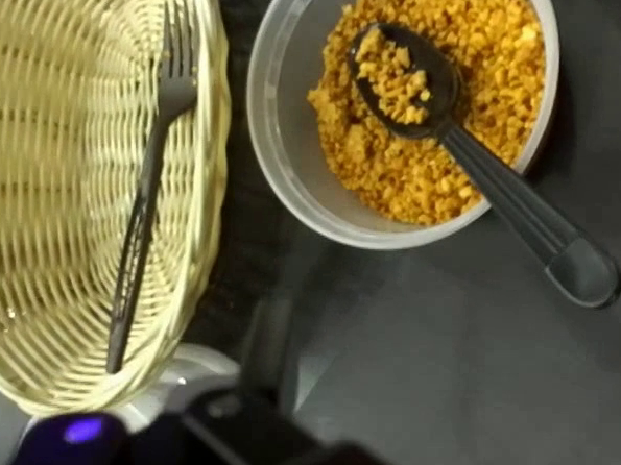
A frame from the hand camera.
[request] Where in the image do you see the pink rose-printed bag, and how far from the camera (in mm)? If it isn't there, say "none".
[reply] none
[request] please estimate depth for the wicker basket located at (36, 143)
Answer in mm. If it isn't there, say "none".
[reply] About 387 millimetres.
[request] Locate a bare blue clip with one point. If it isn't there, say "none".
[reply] none
[request] Who is nearer to the camera, the spot at (105, 237) or the spot at (391, 95)?
[reply] The spot at (391, 95).
[request] So which is further, the dark fork or the spot at (519, 398)? If it isn't there, say "none".
[reply] The dark fork.
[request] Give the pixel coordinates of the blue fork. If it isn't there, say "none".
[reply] none
